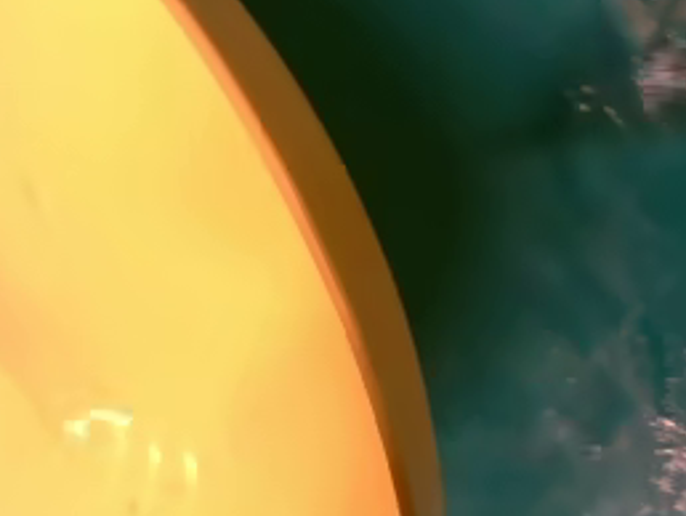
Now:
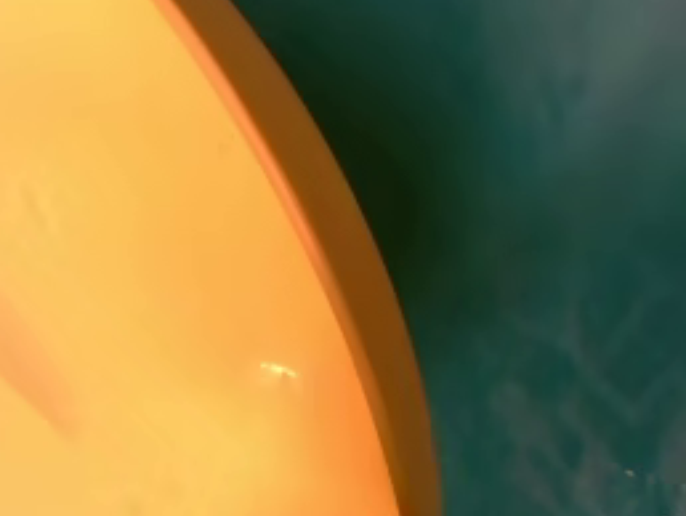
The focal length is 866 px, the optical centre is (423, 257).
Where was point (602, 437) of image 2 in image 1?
[631, 187]
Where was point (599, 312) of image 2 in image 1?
[627, 0]
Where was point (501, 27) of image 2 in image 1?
out of view
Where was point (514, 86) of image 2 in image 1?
out of view
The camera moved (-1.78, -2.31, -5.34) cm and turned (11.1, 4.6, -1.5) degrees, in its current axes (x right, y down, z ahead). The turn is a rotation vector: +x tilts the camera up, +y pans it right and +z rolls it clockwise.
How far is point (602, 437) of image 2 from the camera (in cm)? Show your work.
Match in image 1: (631, 187)
Lens distortion: small
With the camera's turn undone = (631, 187) rotated by (-11.1, -4.6, 1.5) degrees = (559, 360)
Parallax in y = 360 − 437 = -77 px
Pixels from centre = 360 − 257 = 103 px
Depth = (focal length × move down − pixels from centre × move ahead) / parallax = (866 × (-2.31) − 103 × (-5.34)) / (-77) = (-2000.46 − (-550.02)) / (-77) = -1450.44 / (-77) = 18.8 cm
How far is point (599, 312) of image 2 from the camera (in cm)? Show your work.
Match in image 1: (627, 0)
Lens distortion: small
With the camera's turn undone = (627, 0) rotated by (-11.1, -4.6, 1.5) degrees = (553, 181)
Parallax in y = 181 − 312 = -131 px
Pixels from centre = 181 − 257 = -76 px
Depth = (focal length × move down − pixels from centre × move ahead) / parallax = (866 × (-2.31) − (-76) × (-5.34)) / (-131) = (-2000.46 − 405.84) / (-131) = -2406.3 / (-131) = 18.4 cm
